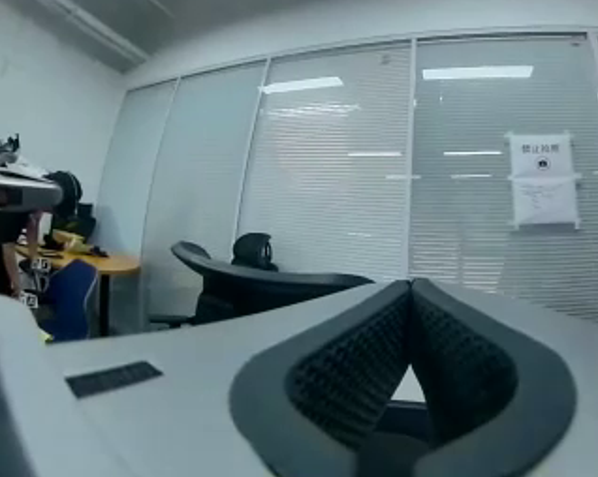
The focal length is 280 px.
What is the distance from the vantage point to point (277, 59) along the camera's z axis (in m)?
1.796

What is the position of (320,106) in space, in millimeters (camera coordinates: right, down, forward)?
(90, -766, 1593)

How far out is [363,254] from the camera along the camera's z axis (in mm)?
1441

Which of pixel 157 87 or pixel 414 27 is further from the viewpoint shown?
pixel 157 87

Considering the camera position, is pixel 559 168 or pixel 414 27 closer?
pixel 559 168

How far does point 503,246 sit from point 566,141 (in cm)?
61.9

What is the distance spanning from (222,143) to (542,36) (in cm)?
213.6

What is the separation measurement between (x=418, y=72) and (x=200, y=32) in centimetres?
214.8

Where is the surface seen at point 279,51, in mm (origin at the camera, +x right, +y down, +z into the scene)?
(-221, -1244, 1769)

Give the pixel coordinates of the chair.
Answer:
[264,284]

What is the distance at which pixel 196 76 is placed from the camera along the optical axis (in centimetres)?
224.4

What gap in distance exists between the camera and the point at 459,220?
118.7 centimetres

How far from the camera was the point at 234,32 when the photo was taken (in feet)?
6.802

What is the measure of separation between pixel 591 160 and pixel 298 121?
1.644m

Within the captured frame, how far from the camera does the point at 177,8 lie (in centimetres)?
264.5

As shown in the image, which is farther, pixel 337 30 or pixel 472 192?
pixel 337 30

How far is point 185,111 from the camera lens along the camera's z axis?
7.390 feet

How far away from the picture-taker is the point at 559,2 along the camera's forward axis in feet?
2.509
